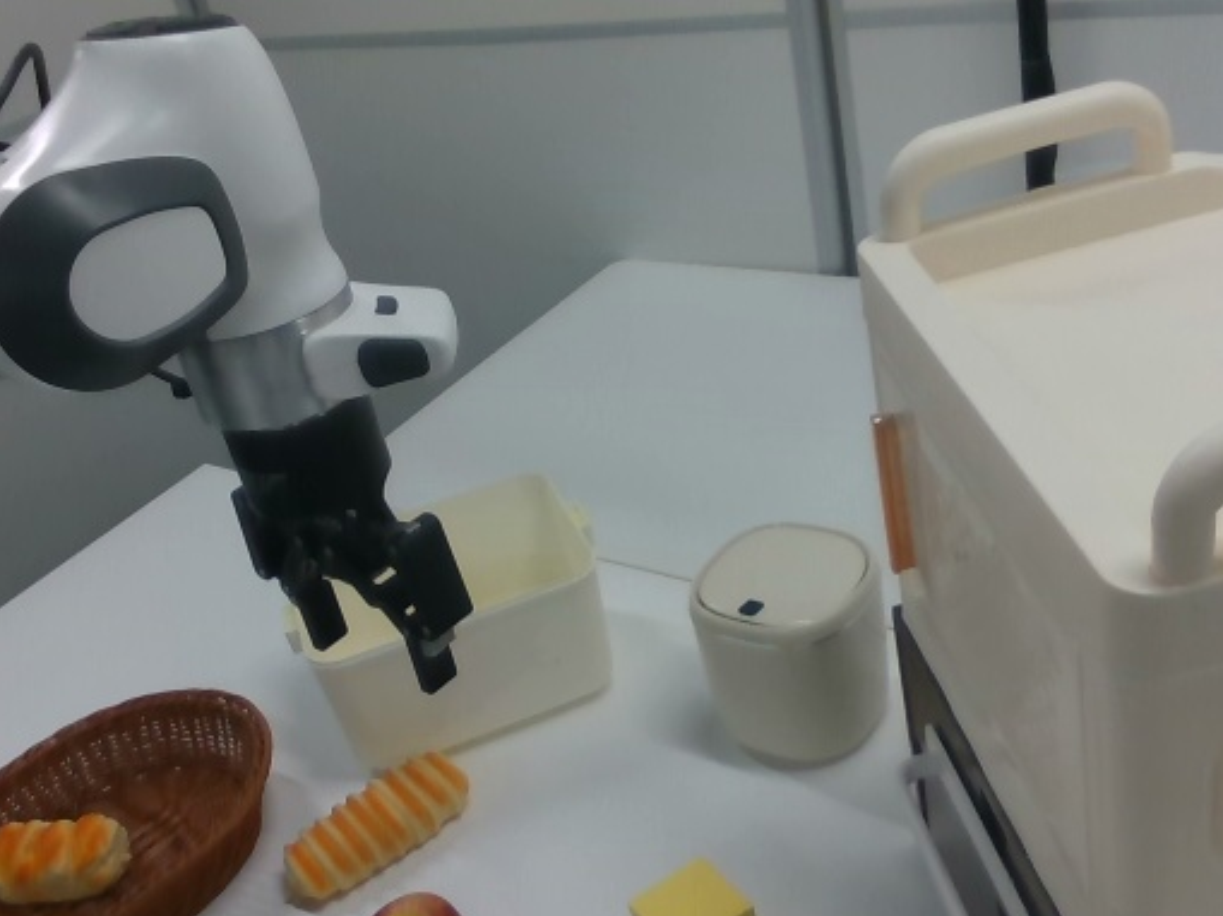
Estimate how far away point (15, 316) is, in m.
0.567
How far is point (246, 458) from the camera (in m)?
0.703
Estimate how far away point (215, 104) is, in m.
0.610
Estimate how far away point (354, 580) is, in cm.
74.0
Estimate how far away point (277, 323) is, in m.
0.659
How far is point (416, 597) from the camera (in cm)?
71.7
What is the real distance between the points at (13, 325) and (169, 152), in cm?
9.7
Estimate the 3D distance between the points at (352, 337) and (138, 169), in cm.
12.4
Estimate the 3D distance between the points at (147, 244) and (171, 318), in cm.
3.2
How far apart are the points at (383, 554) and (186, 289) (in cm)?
19.4
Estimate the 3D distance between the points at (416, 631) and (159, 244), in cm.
24.1
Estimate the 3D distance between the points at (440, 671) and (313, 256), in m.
0.224
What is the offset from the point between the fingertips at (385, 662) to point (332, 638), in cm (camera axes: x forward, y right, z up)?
2.6, -3.3, 1.1
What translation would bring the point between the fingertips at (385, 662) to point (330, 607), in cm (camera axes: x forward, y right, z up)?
2.0, -3.4, 2.9
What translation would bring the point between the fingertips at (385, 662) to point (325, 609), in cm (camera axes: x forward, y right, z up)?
1.8, -3.6, 2.8
